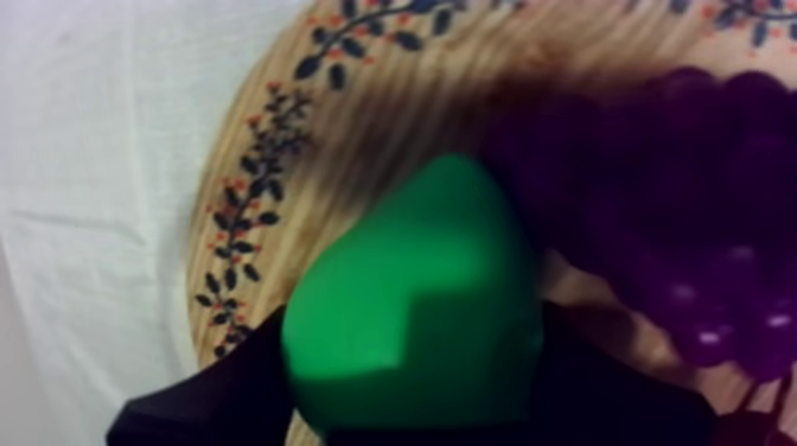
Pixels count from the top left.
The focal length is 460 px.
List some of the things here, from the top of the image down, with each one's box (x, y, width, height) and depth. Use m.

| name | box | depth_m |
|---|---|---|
| white cloth | [0, 0, 306, 446] | 0.185 |
| round wooden plate | [187, 0, 610, 410] | 0.133 |
| purple grape bunch | [480, 68, 317, 313] | 0.079 |

